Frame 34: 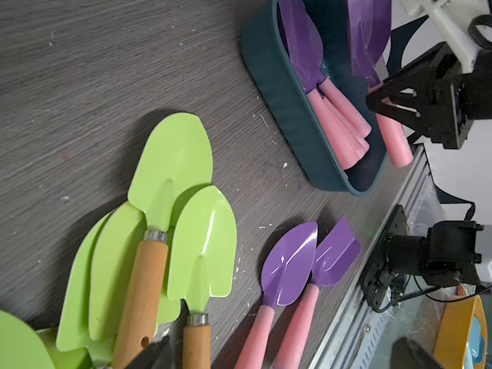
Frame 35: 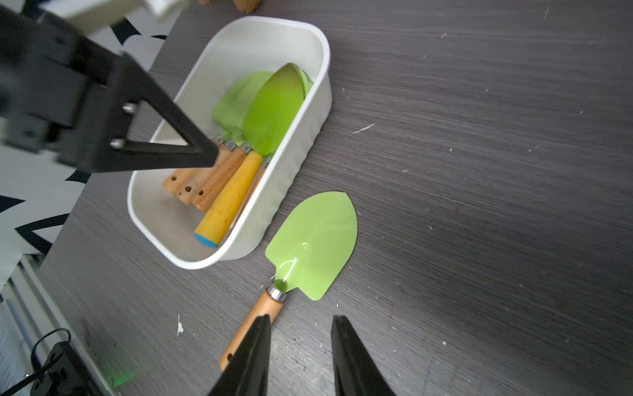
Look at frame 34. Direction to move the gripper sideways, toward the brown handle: left.
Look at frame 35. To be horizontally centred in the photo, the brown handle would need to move right.
